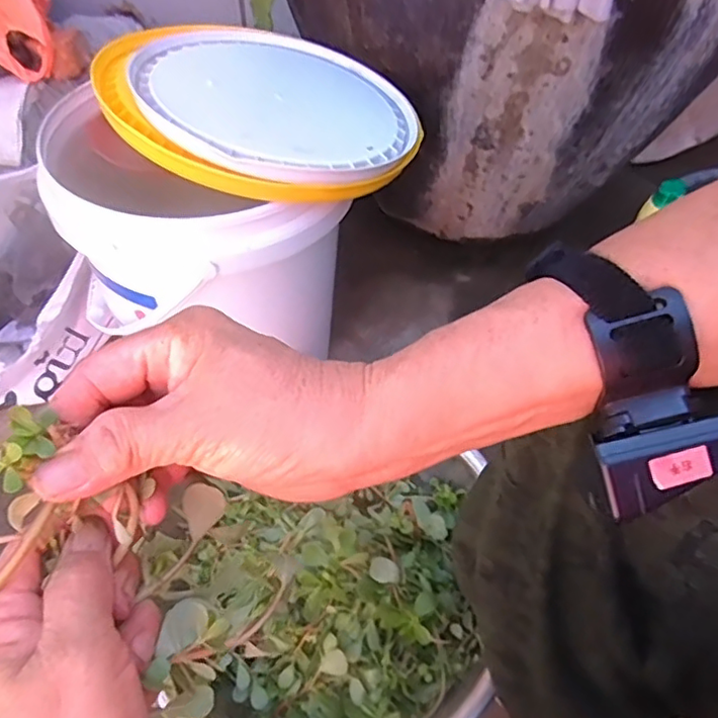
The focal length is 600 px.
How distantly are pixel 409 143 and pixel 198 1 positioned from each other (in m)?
0.849

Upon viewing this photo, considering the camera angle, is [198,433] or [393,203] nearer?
[198,433]

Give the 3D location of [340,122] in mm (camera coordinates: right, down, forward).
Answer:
(-17, -216, 552)

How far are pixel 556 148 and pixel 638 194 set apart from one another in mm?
553

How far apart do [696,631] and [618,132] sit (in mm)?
592

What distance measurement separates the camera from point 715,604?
28.9 centimetres

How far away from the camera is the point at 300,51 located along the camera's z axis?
0.641 m

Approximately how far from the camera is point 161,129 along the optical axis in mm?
482

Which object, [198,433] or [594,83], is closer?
[198,433]

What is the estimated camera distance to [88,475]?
8.46 inches

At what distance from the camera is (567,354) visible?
0.227 m

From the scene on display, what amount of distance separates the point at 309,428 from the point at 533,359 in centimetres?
8.7

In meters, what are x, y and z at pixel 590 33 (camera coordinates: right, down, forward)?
(0.214, -0.301, 0.560)

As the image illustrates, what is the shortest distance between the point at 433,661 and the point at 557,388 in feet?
1.286

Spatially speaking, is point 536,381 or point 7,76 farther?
point 7,76

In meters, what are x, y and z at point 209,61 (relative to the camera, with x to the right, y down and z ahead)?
(-0.140, -0.280, 0.568)

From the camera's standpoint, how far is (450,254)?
38.65 inches

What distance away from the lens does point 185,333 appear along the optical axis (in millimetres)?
230

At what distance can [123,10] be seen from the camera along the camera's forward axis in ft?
3.815

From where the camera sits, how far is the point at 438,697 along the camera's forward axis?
51.8cm

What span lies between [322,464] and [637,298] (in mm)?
133

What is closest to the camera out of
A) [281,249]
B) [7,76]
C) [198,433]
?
[198,433]

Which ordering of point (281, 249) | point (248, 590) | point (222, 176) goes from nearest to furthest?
point (248, 590)
point (222, 176)
point (281, 249)
